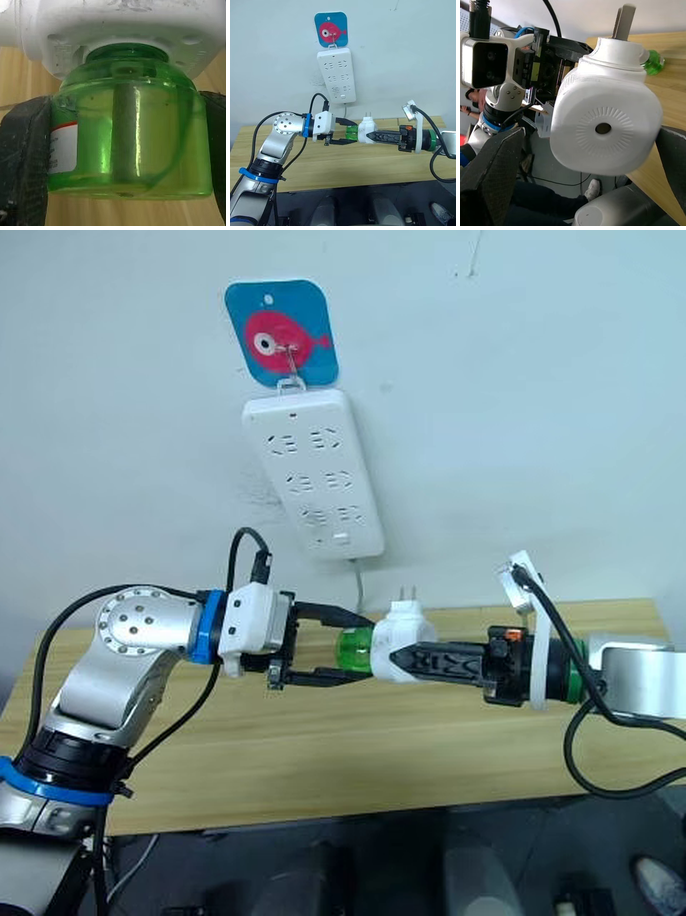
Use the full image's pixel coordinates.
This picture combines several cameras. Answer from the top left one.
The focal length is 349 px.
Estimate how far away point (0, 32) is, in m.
0.100
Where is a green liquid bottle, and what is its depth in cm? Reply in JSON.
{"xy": [129, 140], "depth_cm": 7.5}
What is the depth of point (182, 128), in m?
0.078
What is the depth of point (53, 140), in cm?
8.4
